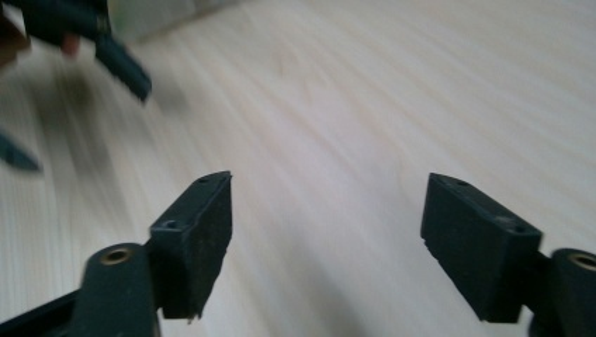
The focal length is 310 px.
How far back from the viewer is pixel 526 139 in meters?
0.199

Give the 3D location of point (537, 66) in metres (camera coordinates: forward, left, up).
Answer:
(0.237, -0.189, 0.081)

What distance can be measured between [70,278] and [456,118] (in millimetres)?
254

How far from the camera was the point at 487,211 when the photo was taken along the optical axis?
0.073 meters

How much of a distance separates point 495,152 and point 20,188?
307 millimetres

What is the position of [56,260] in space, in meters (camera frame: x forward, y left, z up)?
(0.168, 0.133, -0.050)

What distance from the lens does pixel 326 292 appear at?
0.151 meters

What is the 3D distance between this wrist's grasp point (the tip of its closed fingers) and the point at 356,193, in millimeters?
75

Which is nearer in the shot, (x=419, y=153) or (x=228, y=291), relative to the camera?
(x=228, y=291)

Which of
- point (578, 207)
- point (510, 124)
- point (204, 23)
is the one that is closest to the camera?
point (578, 207)

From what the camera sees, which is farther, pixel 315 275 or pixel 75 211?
pixel 75 211

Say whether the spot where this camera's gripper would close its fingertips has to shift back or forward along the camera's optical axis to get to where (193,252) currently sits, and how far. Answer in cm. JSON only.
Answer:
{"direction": "back", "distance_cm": 4.4}

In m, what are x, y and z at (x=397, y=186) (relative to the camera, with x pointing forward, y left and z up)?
(0.183, -0.060, -0.010)

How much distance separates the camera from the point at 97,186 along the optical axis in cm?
19.4

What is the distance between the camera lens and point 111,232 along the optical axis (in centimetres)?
17.5

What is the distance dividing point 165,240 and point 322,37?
251mm

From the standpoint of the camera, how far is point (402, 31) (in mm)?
270

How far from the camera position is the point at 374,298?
0.489 feet

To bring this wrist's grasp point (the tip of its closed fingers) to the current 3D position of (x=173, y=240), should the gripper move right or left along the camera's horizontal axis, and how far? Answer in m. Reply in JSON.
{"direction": "left", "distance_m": 0.035}

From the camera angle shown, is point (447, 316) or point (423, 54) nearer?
point (447, 316)

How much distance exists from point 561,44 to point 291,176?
255 millimetres

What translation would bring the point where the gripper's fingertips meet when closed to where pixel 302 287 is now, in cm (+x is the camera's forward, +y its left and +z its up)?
(4.1, 0.6, -5.1)

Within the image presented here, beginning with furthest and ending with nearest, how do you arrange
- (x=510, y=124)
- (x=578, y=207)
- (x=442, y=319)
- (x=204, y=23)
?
(x=204, y=23) → (x=510, y=124) → (x=578, y=207) → (x=442, y=319)

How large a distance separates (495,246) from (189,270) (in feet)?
0.225

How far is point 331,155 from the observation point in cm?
19.8

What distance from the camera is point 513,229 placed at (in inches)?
2.61

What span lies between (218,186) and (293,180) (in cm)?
10.5
